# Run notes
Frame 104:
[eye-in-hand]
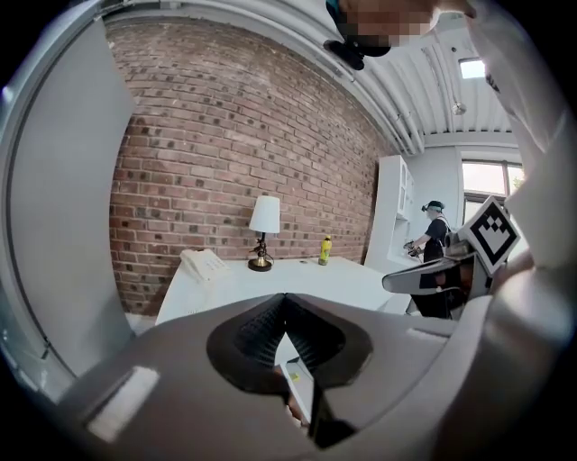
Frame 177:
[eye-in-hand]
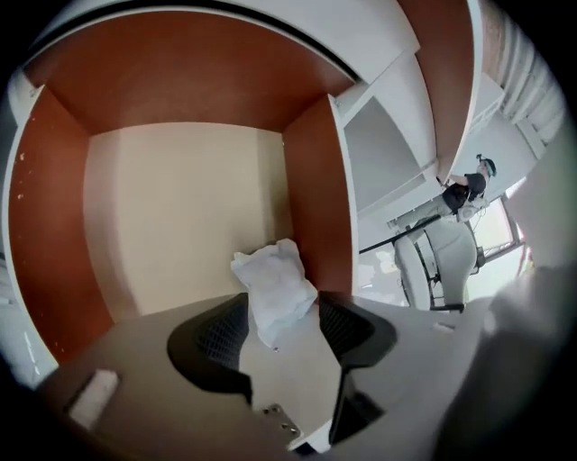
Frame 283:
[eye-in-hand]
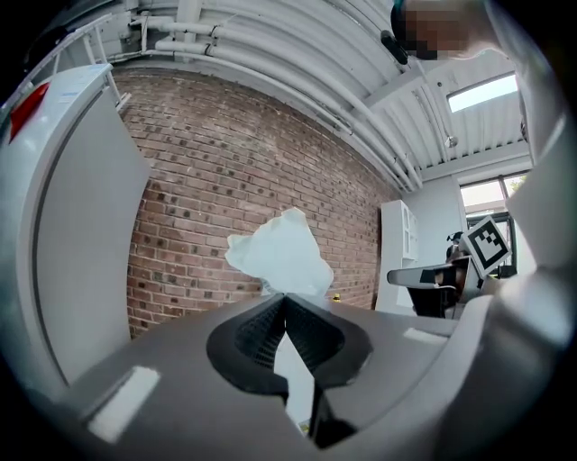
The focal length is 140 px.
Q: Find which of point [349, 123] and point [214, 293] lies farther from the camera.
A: Point [349, 123]
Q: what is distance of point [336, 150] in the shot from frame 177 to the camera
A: 0.124 m
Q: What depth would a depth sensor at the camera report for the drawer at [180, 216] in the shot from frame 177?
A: 0.130 m
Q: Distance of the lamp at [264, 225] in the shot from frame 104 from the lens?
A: 0.626 m
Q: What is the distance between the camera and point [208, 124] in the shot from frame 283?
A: 0.692 m
